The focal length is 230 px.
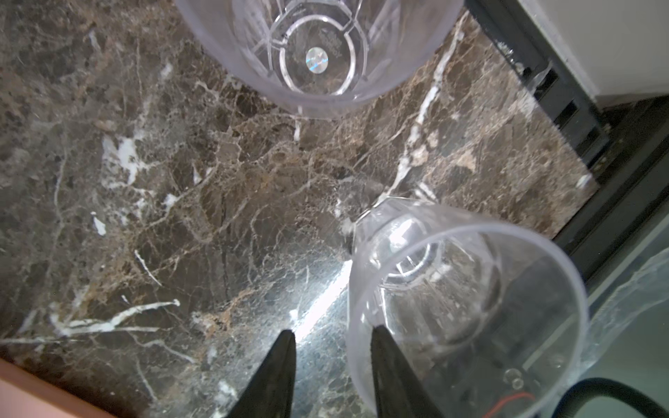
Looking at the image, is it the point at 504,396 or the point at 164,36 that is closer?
the point at 164,36

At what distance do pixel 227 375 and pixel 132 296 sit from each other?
0.086 m

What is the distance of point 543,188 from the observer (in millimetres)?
172

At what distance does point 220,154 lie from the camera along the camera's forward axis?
0.492 feet

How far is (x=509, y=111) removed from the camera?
160 millimetres

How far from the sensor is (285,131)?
15.1 cm

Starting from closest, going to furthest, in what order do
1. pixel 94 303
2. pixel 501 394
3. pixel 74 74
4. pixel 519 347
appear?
1. pixel 519 347
2. pixel 74 74
3. pixel 94 303
4. pixel 501 394

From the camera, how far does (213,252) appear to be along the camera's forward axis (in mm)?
160

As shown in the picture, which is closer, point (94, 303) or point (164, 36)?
point (164, 36)

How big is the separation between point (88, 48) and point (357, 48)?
15.6 centimetres

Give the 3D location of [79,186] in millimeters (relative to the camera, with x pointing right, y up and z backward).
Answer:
(-160, 12, -147)

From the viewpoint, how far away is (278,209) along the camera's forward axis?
0.159 m

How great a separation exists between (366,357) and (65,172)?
0.201 metres

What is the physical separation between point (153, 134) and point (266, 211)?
3.21 inches

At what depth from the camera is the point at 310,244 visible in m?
0.165

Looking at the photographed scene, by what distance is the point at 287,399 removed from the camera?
0.263ft

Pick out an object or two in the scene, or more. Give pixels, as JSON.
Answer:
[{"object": "clear glass", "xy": [524, 275]}]

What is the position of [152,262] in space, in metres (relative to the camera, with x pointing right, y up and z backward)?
(-0.123, -0.035, -0.158)
